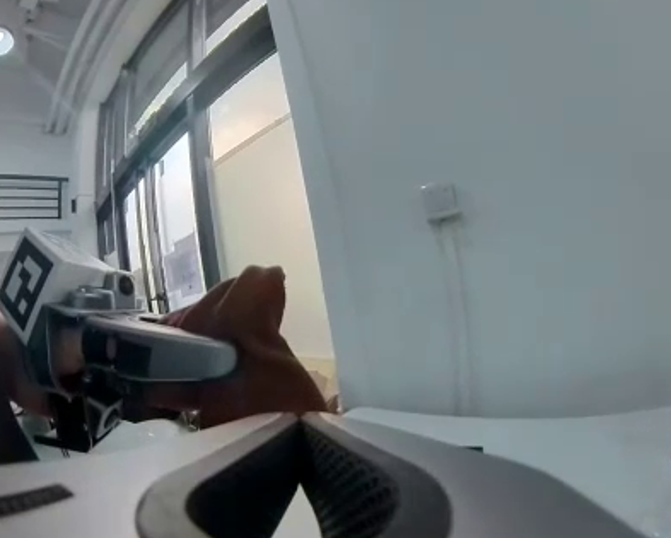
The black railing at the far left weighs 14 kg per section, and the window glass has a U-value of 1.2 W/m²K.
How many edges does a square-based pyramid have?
Eight edges
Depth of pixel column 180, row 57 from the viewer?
around 1.799 metres
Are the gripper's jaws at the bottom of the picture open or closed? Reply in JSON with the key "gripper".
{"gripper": "closed"}
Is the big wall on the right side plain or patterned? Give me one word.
Plain
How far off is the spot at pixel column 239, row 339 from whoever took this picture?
around 0.150 metres
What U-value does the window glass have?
The window glass has a U-value of 1.2 W/m²K.
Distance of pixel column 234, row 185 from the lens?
around 1.396 metres
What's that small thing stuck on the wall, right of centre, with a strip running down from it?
A small white box
